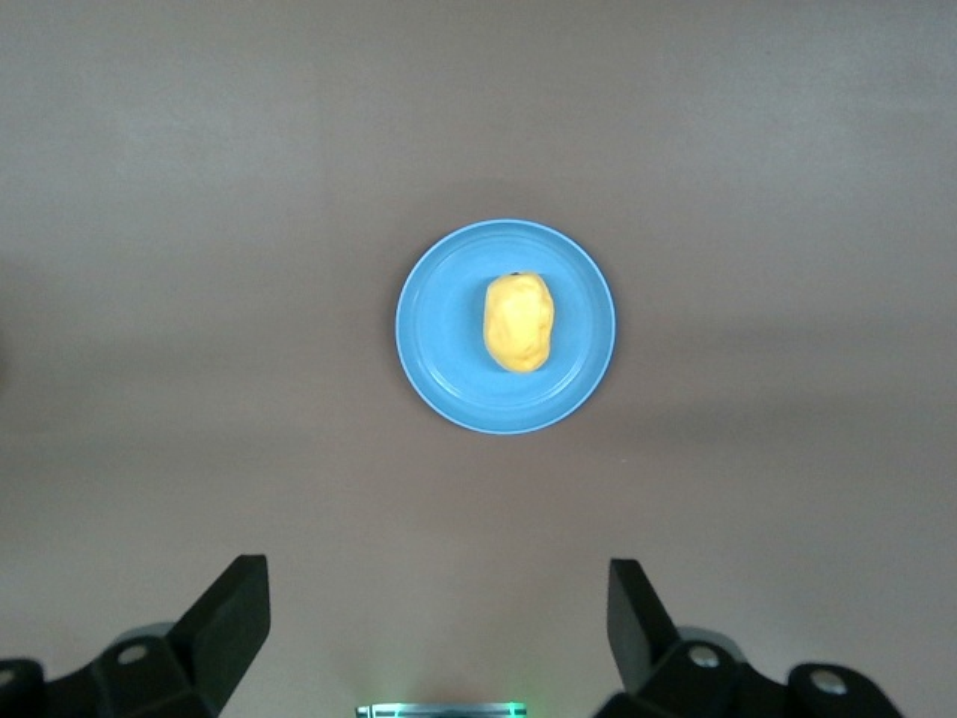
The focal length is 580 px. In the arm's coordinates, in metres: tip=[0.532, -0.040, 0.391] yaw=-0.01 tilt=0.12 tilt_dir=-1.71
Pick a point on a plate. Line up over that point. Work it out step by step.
Plate: at (441, 323)
Going straight down, the gripper lands at: (472, 329)
Offset right in the image ~ -0.028 m
Offset up in the image ~ 0.006 m
Image right, in the arm's axes = (cos(yaw), sin(yaw)) = (cos(-0.01), sin(-0.01)) = (1.000, -0.010)
Image up, in the arm's axes = (-sin(yaw), cos(yaw)) = (0.010, 1.000)
Move = offset right * image right + offset up * image up = -0.028 * (1.000, -0.010) + 0.006 * (0.010, 1.000) = (-0.028, 0.006) m
Target = tip + move = (0.532, -0.040) + (-0.028, 0.006) = (0.504, -0.034) m
Distance to move = sqrt((-0.028)**2 + 0.006**2) = 0.029 m
Lined up already (within 0.02 m)? 0.029 >= 0.02, so no
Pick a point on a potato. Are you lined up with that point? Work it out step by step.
Potato: at (518, 323)
Going straight down, the gripper lands at: (472, 329)
Offset right in the image ~ 0.040 m
Offset up in the image ~ 0.013 m
Image right, in the arm's axes = (cos(yaw), sin(yaw)) = (cos(-0.01), sin(-0.01)) = (1.000, -0.010)
Image up, in the arm's axes = (-sin(yaw), cos(yaw)) = (0.010, 1.000)
Move = offset right * image right + offset up * image up = 0.040 * (1.000, -0.010) + 0.013 * (0.010, 1.000) = (0.040, 0.013) m
Target = tip + move = (0.532, -0.040) + (0.040, 0.013) = (0.572, -0.027) m
Distance to move = sqrt(0.040**2 + 0.013**2) = 0.042 m
Lined up (within 0.02 m)? 0.042 >= 0.02, so no
